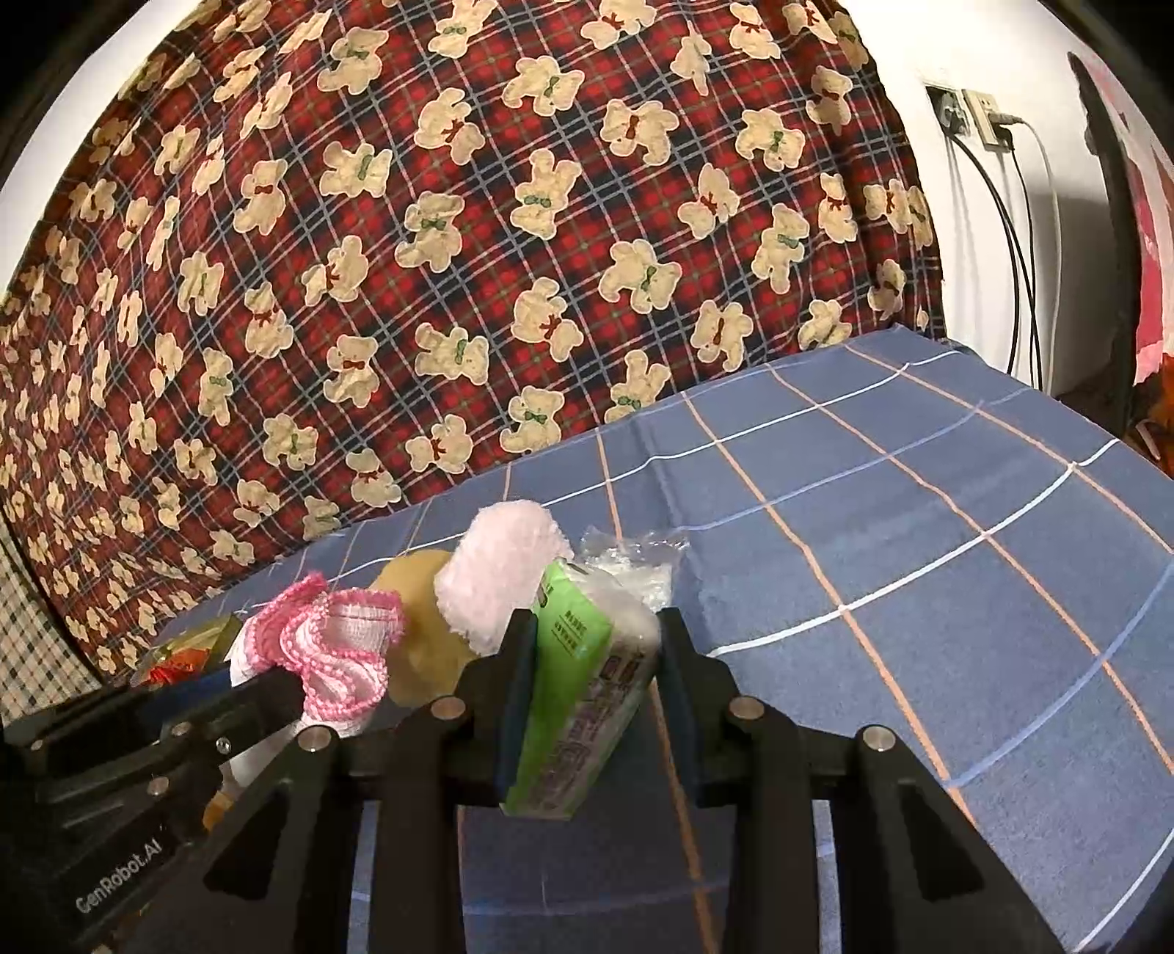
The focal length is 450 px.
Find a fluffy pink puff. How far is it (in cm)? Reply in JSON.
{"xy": [491, 577], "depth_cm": 18.7}
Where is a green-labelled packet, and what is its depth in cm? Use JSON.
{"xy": [596, 634], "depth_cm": 9.9}
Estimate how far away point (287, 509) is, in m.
0.428
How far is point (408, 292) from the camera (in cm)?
34.1
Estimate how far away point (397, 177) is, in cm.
28.2
